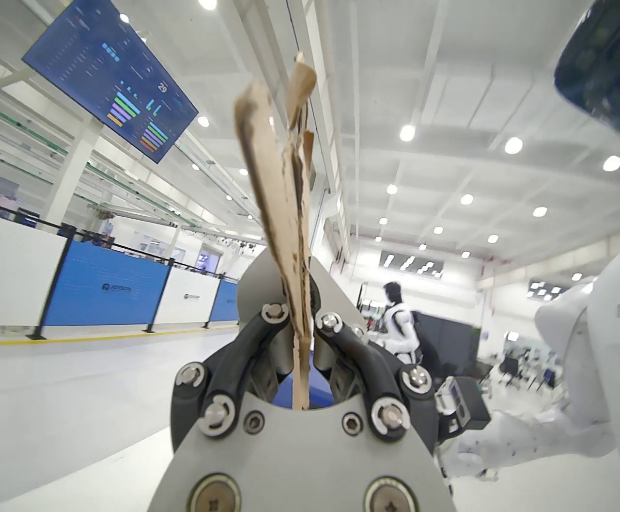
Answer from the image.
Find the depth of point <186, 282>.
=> 385.4 cm
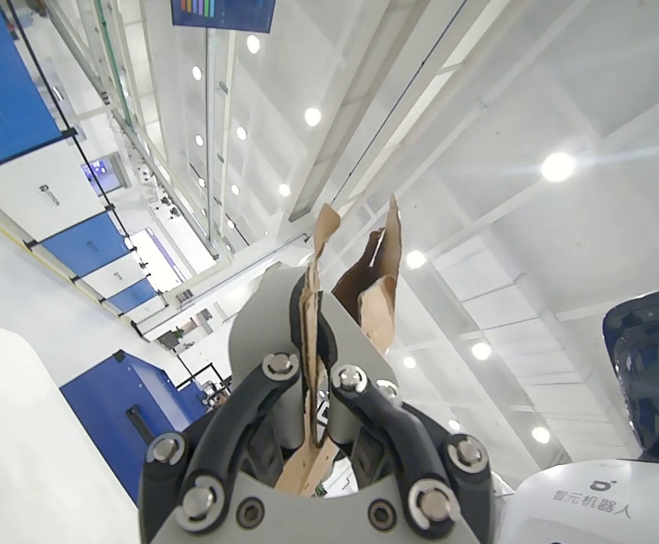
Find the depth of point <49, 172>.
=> 294.8 cm
